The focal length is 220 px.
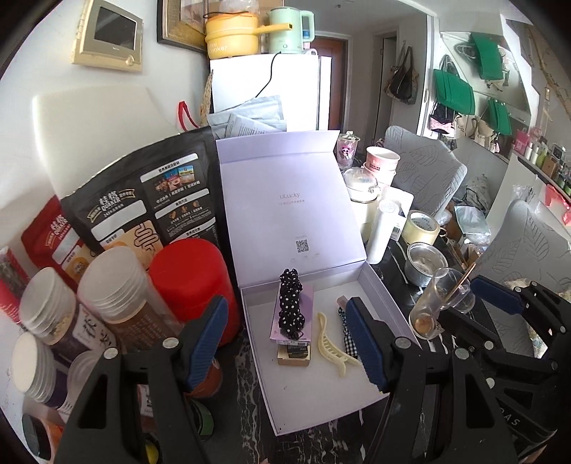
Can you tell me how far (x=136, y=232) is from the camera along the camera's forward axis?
9.86 inches

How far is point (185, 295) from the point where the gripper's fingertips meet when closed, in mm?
137

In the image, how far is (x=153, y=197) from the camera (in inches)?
9.84

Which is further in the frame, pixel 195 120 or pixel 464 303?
pixel 195 120

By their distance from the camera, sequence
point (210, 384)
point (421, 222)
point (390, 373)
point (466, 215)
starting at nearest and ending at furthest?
point (390, 373) → point (210, 384) → point (421, 222) → point (466, 215)

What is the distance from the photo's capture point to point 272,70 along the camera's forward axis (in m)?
0.69

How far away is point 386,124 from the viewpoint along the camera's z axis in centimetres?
237.3

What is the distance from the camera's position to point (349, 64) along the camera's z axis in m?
2.54

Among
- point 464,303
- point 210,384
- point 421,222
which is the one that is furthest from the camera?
point 421,222

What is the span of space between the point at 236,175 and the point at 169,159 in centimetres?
13.8

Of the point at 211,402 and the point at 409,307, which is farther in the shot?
the point at 409,307

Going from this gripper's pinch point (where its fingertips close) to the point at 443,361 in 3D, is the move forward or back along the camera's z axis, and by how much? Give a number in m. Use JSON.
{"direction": "back", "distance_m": 0.069}

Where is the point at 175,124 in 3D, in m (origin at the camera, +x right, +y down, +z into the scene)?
(-0.362, -0.392, 0.589)

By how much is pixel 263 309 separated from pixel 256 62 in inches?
34.83

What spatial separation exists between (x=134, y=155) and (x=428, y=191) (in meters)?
0.76

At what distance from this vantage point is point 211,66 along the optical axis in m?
0.65

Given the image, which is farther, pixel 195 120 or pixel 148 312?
pixel 195 120

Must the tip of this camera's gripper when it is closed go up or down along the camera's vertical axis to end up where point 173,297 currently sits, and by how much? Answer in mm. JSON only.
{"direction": "down", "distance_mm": 25}

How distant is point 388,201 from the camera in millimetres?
384

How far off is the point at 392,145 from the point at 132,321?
956mm

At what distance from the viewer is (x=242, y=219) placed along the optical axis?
34.9 centimetres

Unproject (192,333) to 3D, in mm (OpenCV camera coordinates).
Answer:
(-39, 39, 81)

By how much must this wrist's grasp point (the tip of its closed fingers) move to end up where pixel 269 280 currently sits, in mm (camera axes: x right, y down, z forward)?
(-23, 25, 203)

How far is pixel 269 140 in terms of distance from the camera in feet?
1.16

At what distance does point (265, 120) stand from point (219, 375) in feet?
1.72

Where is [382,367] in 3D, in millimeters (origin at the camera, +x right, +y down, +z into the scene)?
(36, 46, 65)

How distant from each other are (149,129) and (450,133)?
209.9cm
